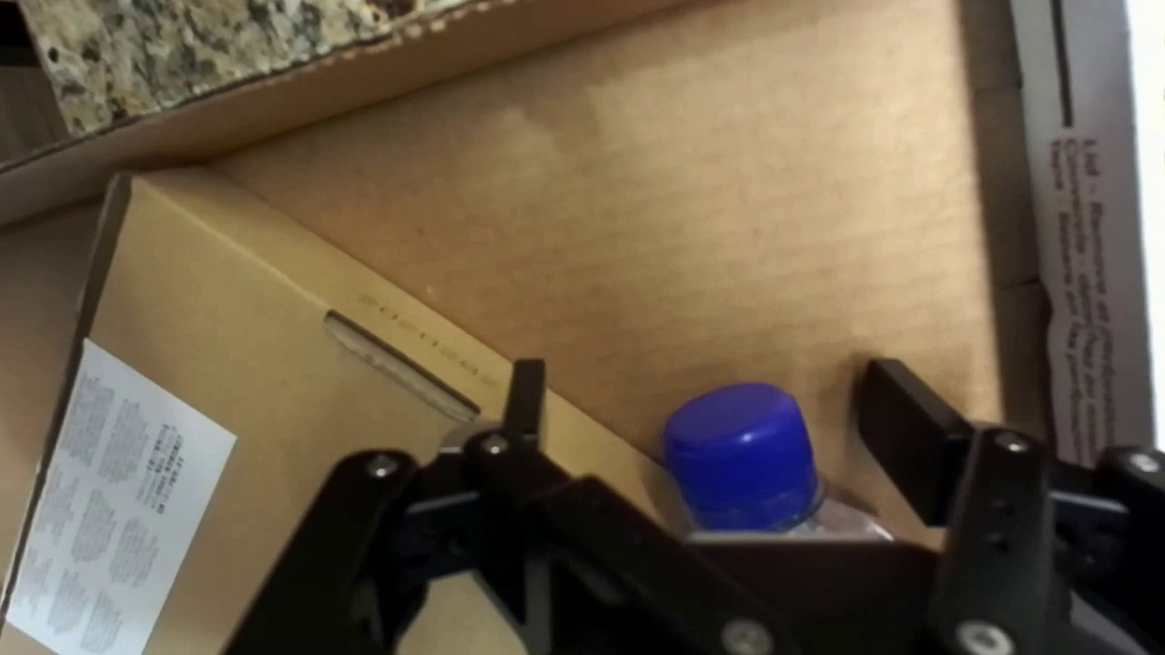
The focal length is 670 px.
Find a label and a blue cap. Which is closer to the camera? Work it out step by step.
Label: at (154, 491), depth ≈ 18.0 cm
Blue cap: at (741, 459), depth ≈ 15.1 cm
Depths: 15.1 < 18.0
Answer: blue cap
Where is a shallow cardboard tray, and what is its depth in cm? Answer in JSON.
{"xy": [693, 226], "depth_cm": 16.5}
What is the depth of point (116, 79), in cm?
19.0
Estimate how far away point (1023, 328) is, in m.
0.16
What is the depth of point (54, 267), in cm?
21.6
